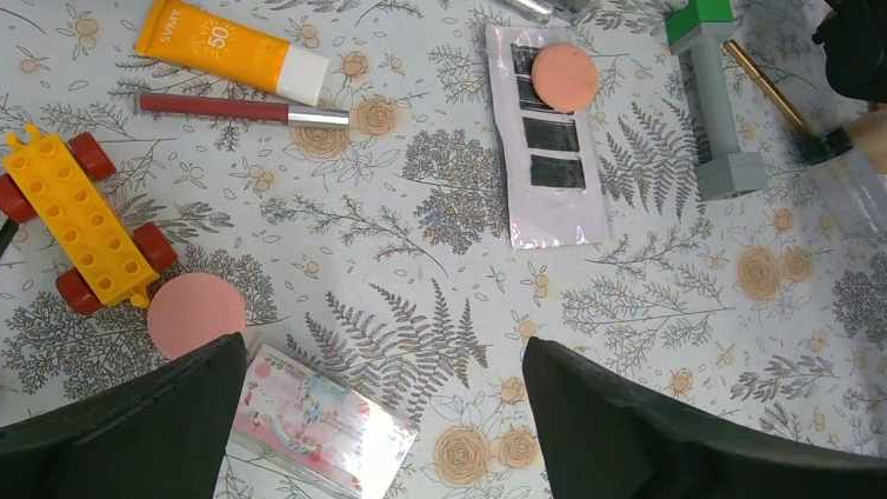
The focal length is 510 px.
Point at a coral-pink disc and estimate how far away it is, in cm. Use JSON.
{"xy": [199, 306], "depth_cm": 29.6}
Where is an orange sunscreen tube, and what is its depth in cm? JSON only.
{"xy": [188, 38], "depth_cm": 31.2}
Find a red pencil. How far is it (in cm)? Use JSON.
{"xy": [299, 117], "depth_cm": 32.6}
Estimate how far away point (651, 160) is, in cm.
39.7
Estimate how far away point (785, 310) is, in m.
0.410
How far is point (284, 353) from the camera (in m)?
0.319
